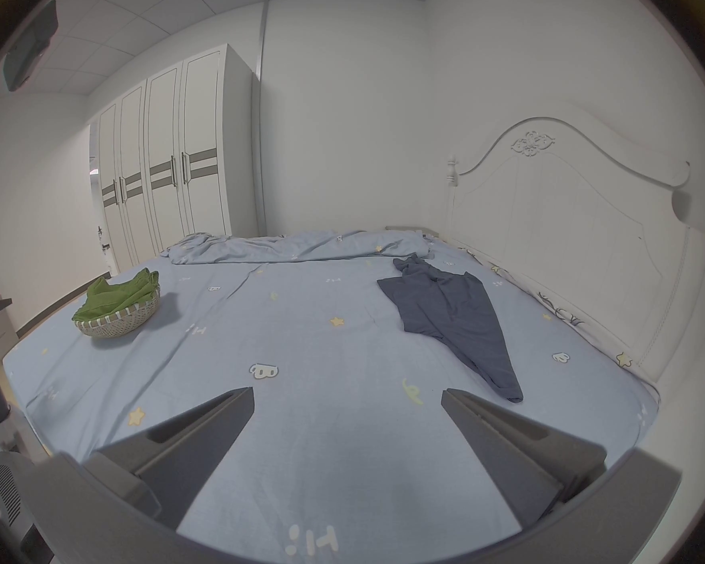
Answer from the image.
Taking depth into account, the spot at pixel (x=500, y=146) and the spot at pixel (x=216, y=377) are 1.27 m apart.
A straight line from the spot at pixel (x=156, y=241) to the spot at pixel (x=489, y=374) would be 2.24 m long.
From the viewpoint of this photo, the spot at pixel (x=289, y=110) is 1.45 m away.
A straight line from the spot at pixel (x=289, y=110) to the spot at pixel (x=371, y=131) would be 0.74 m long.
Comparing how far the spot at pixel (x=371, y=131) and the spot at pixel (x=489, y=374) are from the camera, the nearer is the spot at pixel (x=489, y=374).
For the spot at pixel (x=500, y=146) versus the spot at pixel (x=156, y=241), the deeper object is the spot at pixel (x=156, y=241).
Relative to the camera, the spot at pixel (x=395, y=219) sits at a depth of 1.85 m.
